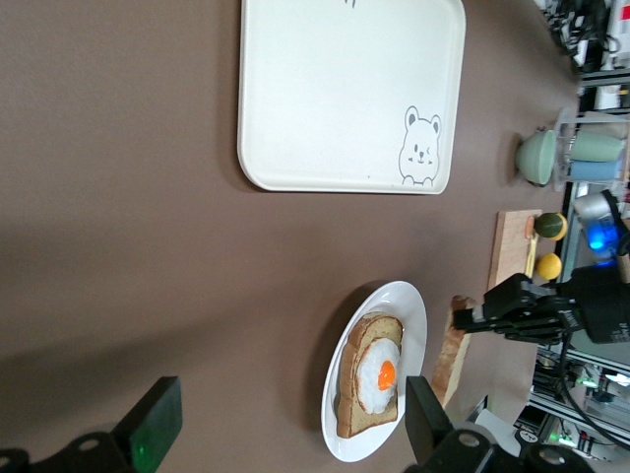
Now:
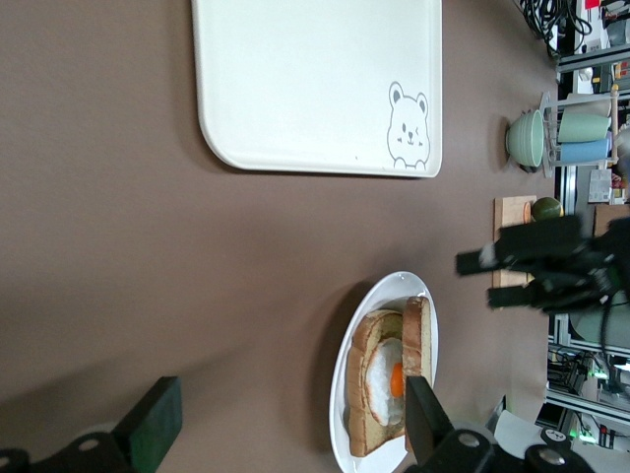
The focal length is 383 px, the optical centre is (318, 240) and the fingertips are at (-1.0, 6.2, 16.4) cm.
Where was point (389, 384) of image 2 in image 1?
[377, 379]
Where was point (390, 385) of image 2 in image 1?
[377, 380]
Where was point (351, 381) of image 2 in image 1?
[344, 373]
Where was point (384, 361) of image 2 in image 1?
[374, 358]
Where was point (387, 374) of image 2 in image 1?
[376, 370]
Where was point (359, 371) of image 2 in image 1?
[352, 364]
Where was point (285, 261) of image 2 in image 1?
[296, 268]
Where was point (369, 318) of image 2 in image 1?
[365, 320]
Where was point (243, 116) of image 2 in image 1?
[273, 143]
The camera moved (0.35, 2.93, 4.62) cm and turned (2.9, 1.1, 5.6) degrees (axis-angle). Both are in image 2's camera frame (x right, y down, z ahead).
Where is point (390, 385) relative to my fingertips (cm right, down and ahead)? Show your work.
Match in image 1: (377, 380)
Lens distortion: small, but the parallax is too slight for a reliable depth
Depth by eye ≈ 39.5 cm
Right of the camera = (x - centre x) * depth / focal length = (390 - 318) * 39.5 / 383 = 7.4 cm
Down from the camera = (y - centre y) * depth / focal length = (385 - 240) * 39.5 / 383 = 15.0 cm
From the fingertips = (right, down, depth) - fingertips = (7.4, 15.0, 39.5) - (-1.0, 6.2, 16.4) = (8.4, 8.8, 23.1) cm
Would the fingertips close on that exact spot? no
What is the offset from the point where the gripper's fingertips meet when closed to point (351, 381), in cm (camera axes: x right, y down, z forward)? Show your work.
Match in image 1: (344, 373)
Lens distortion: small
Corrected for the turn = (344, 373) rotated by (-2.9, -1.1, -5.6) degrees = (351, 392)
Disparity in y = 392 - 381 = 11 px
Pixels from centre = 392 - 240 = 152 px
Depth = (focal length * move down - pixels from centre * move ahead) / disparity = (383 * 2.93 - 152 * 4.62) / 11 = (1122.19 - 702.24) / 11 = 419.95 / 11 = 38.2 cm
Right of the camera = (x - centre x) * depth / focal length = (351 - 318) * 38.2 / 383 = 3.3 cm
Down from the camera = (y - centre y) * depth / focal length = (381 - 240) * 38.2 / 383 = 14.1 cm
From the fingertips = (right, down, depth) - fingertips = (3.3, 14.1, 38.2) - (-1.0, 6.2, 16.4) = (4.3, 7.9, 21.8) cm
Would the fingertips close on that exact spot? no
